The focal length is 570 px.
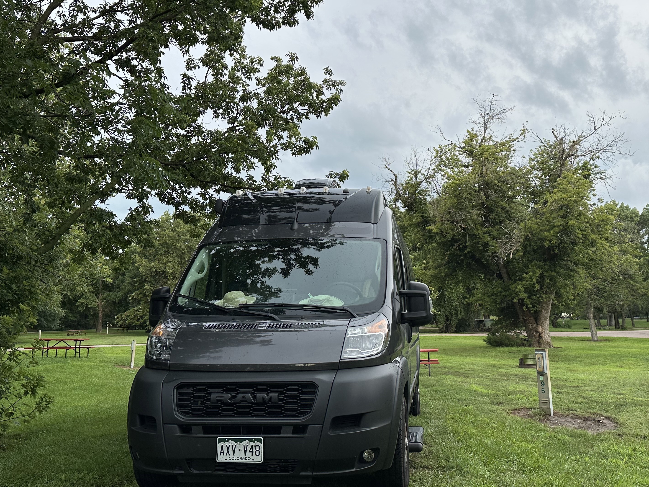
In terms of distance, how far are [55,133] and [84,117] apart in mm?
984

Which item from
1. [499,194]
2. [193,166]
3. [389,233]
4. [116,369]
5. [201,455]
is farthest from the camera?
[499,194]

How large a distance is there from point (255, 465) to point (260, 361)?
700mm

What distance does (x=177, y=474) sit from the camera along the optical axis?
13.5 ft

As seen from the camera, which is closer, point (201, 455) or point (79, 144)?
point (201, 455)

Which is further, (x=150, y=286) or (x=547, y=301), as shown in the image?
(x=150, y=286)

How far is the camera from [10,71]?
15.7ft

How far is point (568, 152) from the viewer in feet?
91.4

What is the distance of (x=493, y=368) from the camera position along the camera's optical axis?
17.5 meters

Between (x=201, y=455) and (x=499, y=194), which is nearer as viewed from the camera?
(x=201, y=455)

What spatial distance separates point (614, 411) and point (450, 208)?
18183mm

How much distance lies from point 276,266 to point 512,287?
73.6 ft

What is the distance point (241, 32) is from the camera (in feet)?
26.9

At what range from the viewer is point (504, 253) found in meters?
25.0

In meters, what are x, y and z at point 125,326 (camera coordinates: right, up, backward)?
(-21.34, -8.91, -62.51)

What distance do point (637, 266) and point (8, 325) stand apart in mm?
43696

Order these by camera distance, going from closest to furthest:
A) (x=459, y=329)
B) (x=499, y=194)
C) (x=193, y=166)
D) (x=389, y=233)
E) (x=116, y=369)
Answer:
(x=389, y=233) → (x=193, y=166) → (x=116, y=369) → (x=499, y=194) → (x=459, y=329)

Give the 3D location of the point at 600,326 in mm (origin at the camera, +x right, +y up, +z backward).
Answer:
(36565, -10963, -74012)

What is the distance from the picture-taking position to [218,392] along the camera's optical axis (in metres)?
4.13

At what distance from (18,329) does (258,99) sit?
607cm

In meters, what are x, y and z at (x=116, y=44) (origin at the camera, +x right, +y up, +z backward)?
(-2.81, 2.70, -7.70)

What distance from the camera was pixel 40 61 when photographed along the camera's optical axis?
512 cm

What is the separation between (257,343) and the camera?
4.23 metres
